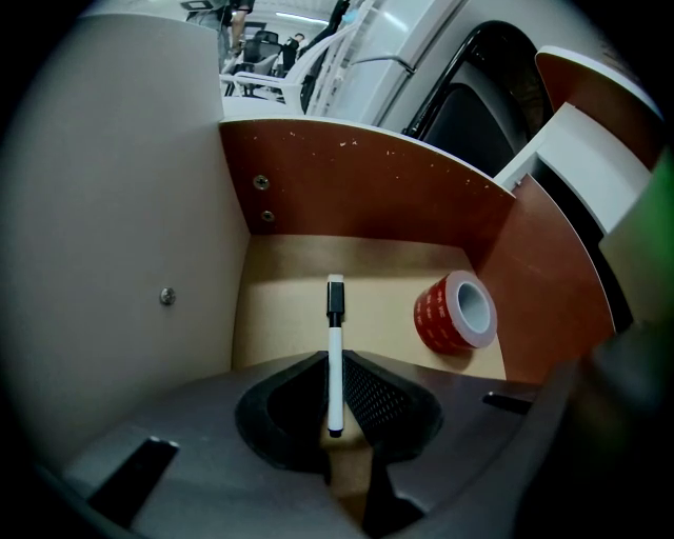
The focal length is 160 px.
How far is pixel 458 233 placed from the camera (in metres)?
0.17

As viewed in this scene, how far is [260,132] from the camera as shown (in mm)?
71

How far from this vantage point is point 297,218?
13.4 centimetres

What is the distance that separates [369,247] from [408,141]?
0.10 m

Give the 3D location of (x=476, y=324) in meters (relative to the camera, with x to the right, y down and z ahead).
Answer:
(0.122, 0.047, 0.109)

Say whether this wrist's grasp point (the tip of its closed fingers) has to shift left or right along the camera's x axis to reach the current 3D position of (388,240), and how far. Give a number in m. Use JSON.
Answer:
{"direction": "right", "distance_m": 0.048}

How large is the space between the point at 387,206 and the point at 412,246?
6.4cm

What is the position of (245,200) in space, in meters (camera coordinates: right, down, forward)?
(-0.072, -0.056, 0.111)

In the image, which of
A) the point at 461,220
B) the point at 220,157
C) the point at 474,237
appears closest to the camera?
the point at 220,157

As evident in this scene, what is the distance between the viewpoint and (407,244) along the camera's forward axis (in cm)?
17.0

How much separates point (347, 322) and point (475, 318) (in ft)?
0.38

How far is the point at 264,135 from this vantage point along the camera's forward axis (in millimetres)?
73

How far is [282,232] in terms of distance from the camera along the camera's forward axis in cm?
14.6

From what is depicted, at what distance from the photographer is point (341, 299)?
0.14m

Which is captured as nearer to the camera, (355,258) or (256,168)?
(256,168)

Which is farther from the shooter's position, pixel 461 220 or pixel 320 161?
pixel 461 220

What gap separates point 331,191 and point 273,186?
4.3 cm

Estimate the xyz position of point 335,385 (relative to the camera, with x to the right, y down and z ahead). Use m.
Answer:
(-0.001, 0.083, 0.100)

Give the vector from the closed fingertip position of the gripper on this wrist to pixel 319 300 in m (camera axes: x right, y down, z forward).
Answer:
(-0.022, -0.028, 0.025)

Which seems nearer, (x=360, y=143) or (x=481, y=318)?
(x=360, y=143)

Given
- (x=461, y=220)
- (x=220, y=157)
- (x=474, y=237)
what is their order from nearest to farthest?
(x=220, y=157), (x=461, y=220), (x=474, y=237)

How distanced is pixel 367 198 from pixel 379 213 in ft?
0.07

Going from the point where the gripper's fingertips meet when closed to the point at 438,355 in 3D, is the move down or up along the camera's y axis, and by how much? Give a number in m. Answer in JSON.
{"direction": "down", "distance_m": 0.024}

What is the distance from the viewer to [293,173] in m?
0.10

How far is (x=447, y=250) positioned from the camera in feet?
0.59

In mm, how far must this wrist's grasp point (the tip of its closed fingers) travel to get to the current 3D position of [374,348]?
24

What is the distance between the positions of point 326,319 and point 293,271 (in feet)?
0.17
